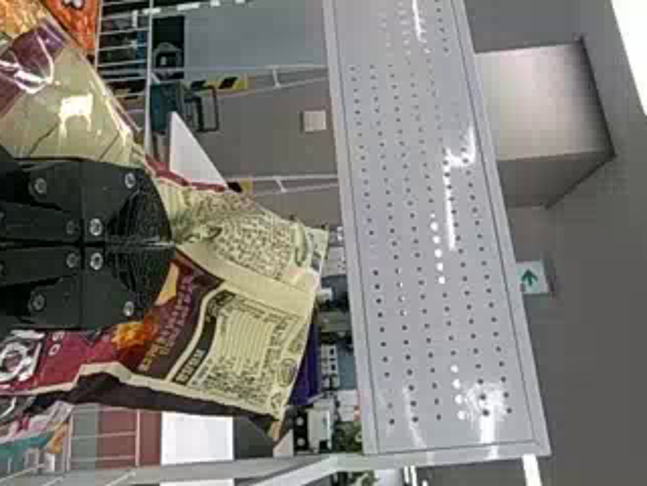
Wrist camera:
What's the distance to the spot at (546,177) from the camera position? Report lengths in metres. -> roughly 2.514 m
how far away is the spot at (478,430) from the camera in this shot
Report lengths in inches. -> roughly 18.4 in
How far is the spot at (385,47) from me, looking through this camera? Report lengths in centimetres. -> roughly 59.8 cm
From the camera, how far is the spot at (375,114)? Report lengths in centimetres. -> roughly 57.2 cm
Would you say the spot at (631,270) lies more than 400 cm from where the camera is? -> no
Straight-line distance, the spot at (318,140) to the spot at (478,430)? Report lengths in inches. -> roughly 82.1 in
